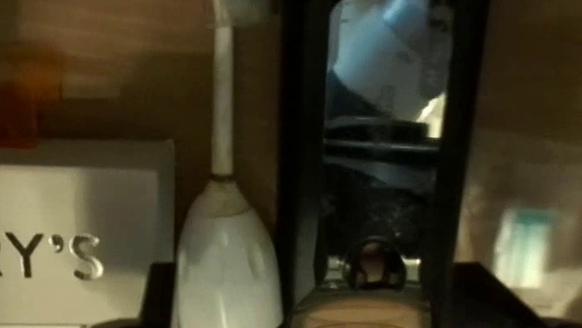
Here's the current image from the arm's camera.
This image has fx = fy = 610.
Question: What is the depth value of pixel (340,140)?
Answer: 18 centimetres

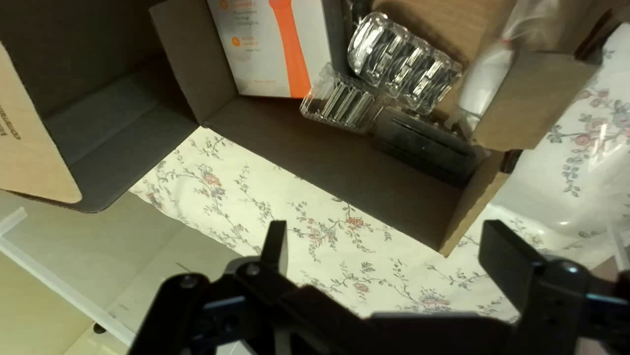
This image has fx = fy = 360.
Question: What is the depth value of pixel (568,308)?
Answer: 9 centimetres

